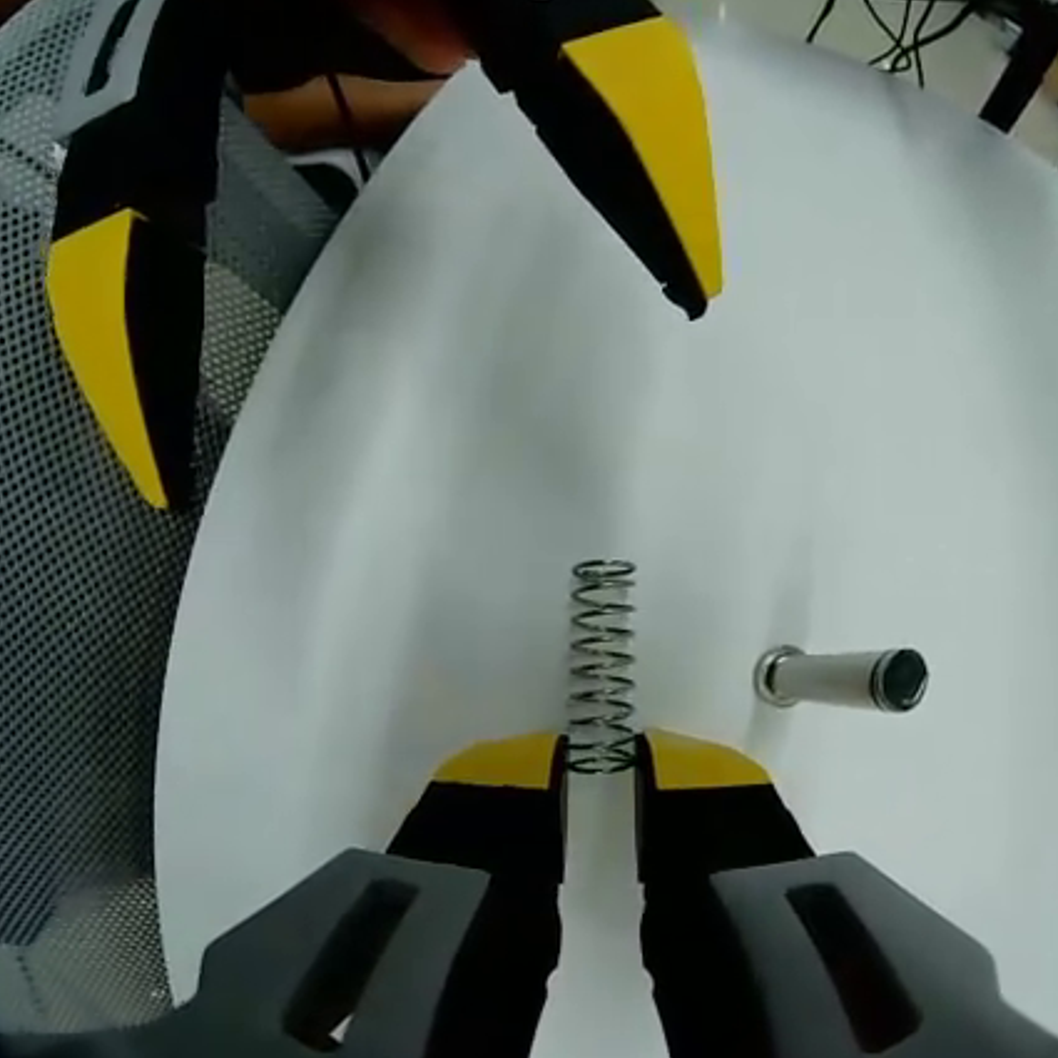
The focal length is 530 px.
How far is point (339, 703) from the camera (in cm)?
12.4
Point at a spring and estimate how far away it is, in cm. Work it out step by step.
Position in the image: (603, 641)
Edges: (568, 668), (631, 668)
Apparent size = 631 − 568 = 63 px
Real size ≈ 1.6 cm
Distance from the camera = focal length × real size ÷ apparent size = 530 × 1.6 ÷ 63 = 13.5 cm
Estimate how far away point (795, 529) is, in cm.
14.1
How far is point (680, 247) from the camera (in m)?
0.069
